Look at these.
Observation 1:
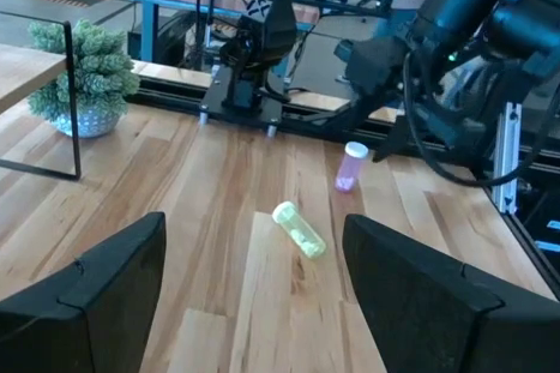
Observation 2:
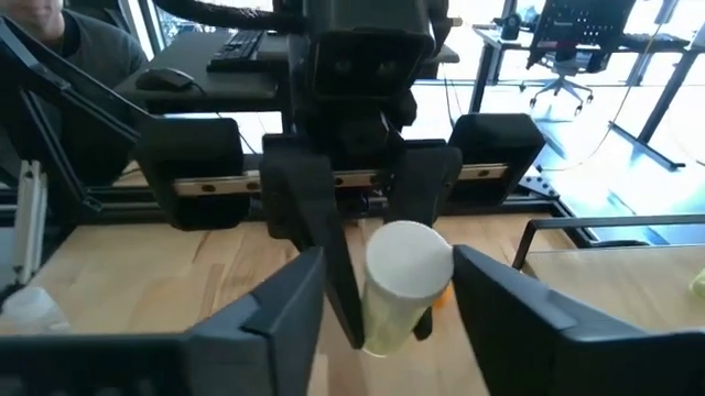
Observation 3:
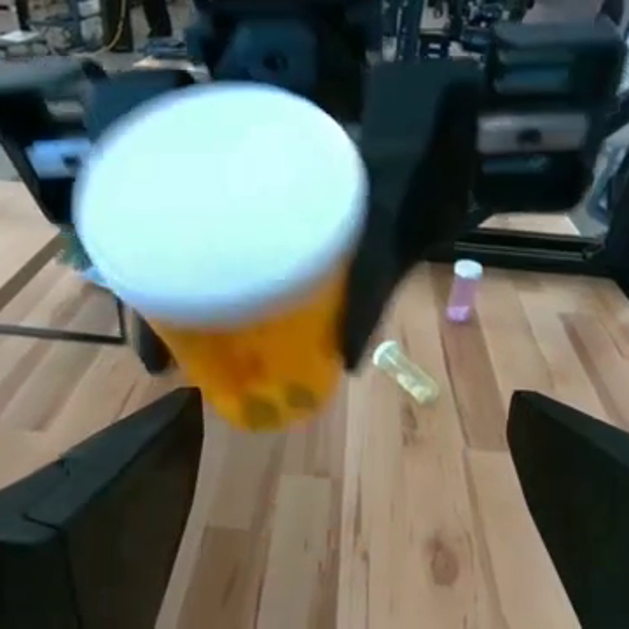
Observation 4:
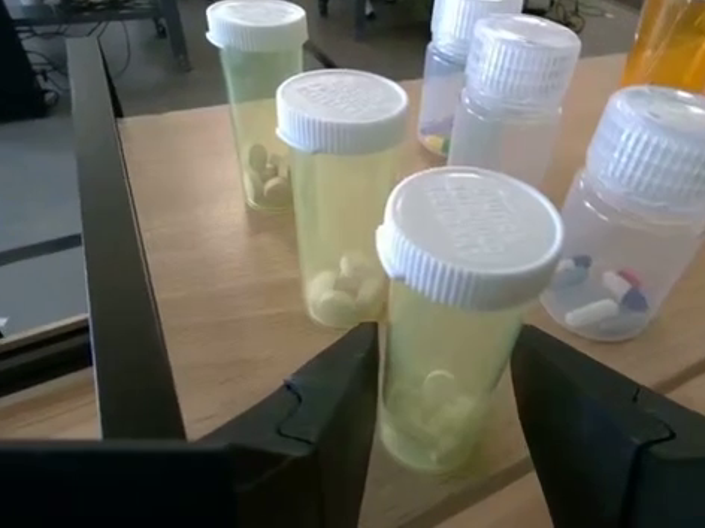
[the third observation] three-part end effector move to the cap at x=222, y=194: 2.5 centimeters to the left, 4.3 centimeters up and 0.6 centimeters back
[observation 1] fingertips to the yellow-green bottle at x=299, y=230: 31.3 centimeters
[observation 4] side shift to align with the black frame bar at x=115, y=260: 7.3 centimeters to the left
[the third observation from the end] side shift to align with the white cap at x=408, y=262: 0.4 centimeters to the right
